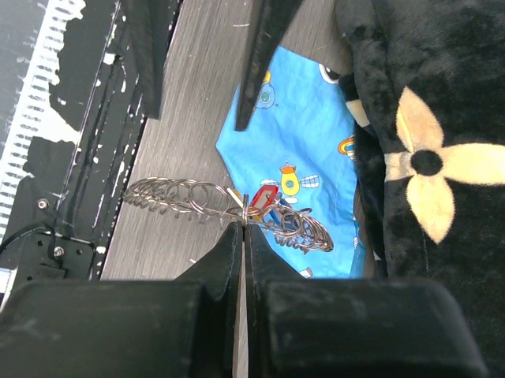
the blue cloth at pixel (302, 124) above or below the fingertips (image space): Above.
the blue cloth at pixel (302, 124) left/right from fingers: 7 centimetres right.
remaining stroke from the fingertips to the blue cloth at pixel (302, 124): 23 centimetres.
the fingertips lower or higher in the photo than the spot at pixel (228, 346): Higher.
